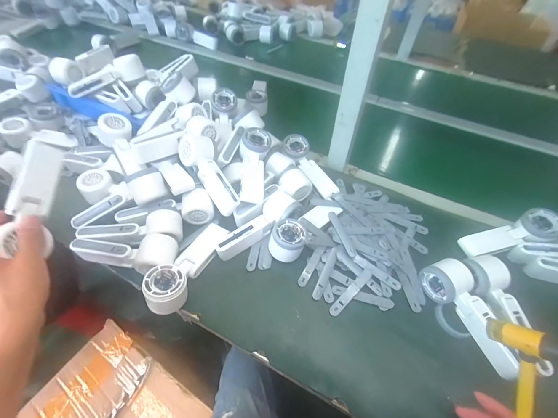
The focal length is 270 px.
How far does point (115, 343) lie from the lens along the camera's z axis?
57.1 cm

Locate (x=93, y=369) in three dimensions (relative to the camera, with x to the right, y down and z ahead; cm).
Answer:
(-37.7, 32.6, 55.0)

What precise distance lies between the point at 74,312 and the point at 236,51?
1.010 meters

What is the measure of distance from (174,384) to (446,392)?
46.7cm

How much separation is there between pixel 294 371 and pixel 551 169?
92.4 centimetres

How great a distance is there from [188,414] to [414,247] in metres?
0.517

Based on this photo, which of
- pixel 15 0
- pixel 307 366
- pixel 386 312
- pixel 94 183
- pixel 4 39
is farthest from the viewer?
pixel 15 0

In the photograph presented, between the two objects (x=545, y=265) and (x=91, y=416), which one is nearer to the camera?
(x=545, y=265)

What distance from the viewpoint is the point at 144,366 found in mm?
547

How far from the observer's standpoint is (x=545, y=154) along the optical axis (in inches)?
28.42

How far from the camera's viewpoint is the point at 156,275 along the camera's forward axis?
0.388m

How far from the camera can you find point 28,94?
71.7cm

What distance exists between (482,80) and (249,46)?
2.883ft

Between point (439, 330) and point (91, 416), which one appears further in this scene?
point (91, 416)

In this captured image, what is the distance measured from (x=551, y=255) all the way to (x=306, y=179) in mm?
429

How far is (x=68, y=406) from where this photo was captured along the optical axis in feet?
1.693

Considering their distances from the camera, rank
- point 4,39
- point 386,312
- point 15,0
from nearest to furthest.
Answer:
point 386,312
point 4,39
point 15,0

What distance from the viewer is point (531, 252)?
45.1 cm

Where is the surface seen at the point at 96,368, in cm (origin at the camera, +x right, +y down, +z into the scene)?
(-37.0, 32.4, 55.0)

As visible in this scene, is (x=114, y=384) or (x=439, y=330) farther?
(x=114, y=384)

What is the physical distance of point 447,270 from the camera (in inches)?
17.16

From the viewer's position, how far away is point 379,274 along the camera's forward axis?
1.453 ft

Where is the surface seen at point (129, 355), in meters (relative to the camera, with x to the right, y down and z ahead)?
(-0.308, 0.303, 0.558)
